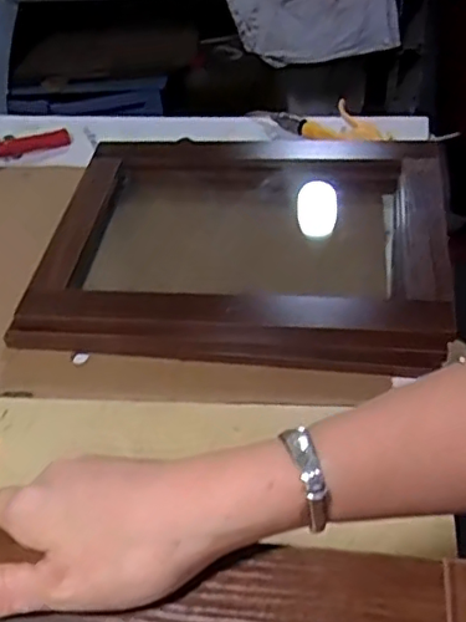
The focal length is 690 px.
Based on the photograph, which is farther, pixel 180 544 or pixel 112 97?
pixel 112 97

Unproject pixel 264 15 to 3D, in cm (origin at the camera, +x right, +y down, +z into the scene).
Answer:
(7.0, -66.3, 155.5)

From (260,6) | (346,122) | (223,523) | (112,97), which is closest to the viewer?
(223,523)

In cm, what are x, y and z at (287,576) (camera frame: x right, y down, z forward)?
(2.4, 11.7, 30.6)

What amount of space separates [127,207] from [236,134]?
0.839ft

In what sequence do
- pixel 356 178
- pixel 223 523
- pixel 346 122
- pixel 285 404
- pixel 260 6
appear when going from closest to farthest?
pixel 223 523 < pixel 285 404 < pixel 356 178 < pixel 346 122 < pixel 260 6

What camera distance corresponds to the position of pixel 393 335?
2.356ft

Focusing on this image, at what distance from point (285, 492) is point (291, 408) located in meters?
0.400

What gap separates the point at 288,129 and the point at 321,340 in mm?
478

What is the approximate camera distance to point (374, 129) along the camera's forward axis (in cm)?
102.8

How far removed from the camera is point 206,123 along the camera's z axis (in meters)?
1.152

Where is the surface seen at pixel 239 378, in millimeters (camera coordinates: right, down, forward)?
(7, 74, 757)

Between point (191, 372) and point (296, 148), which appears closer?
point (191, 372)

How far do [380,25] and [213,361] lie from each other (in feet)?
3.733

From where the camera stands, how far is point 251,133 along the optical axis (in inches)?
45.00

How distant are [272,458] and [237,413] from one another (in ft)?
1.297

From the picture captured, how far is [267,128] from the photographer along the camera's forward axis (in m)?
1.123

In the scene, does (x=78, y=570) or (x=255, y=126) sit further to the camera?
(x=255, y=126)

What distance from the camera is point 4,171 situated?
1.072 metres

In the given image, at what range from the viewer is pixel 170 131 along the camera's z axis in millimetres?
1150

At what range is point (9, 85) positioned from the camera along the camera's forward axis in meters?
1.847

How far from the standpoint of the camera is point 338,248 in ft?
2.958

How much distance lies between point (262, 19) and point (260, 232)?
783 millimetres
